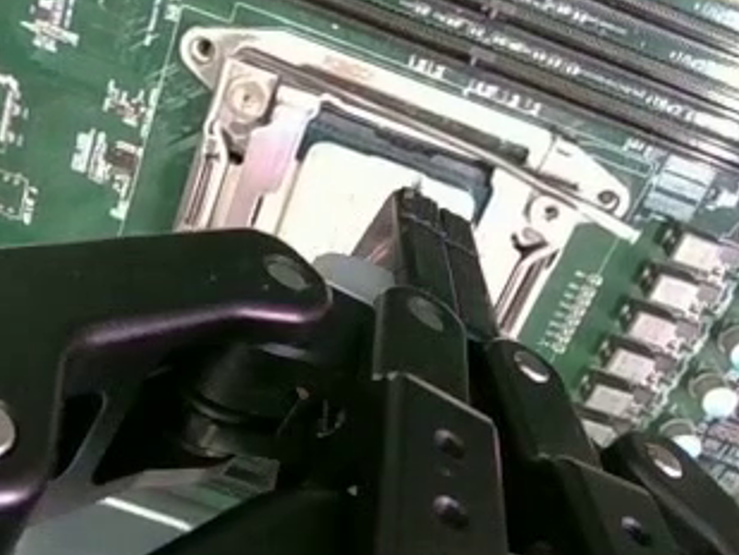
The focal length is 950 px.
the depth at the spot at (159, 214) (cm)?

21.9cm

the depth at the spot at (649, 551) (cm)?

9.2cm

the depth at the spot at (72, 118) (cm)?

21.0cm

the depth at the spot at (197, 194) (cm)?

21.1cm

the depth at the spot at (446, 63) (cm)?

19.9cm

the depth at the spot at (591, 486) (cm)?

9.9cm

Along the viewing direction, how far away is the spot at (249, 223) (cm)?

21.1cm

